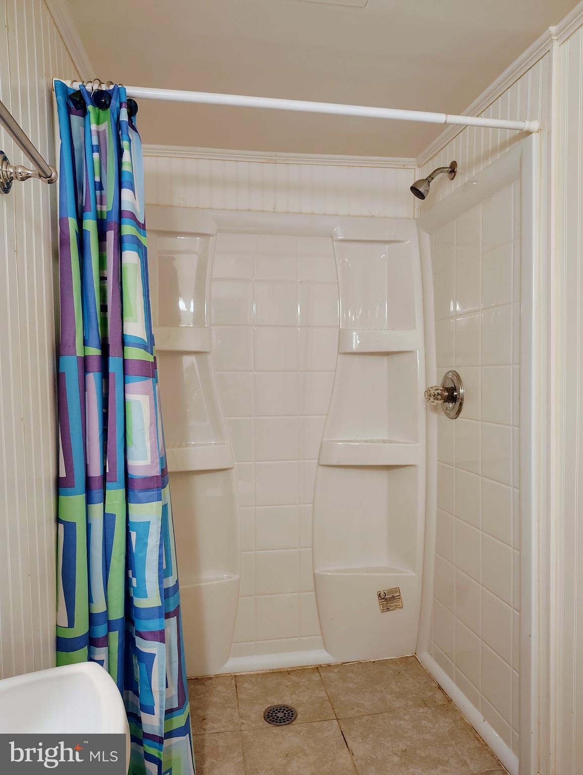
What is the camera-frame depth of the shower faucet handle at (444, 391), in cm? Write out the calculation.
Edges: (451, 370), (451, 419)
True size across the line of sight ≈ 17.2 cm
Size in the image = 419 − 370 = 49 px
Focal length ≈ 540 px
Distance = focal length × true size ÷ size in the image = 540 × 17.2 ÷ 49 = 189.6 cm
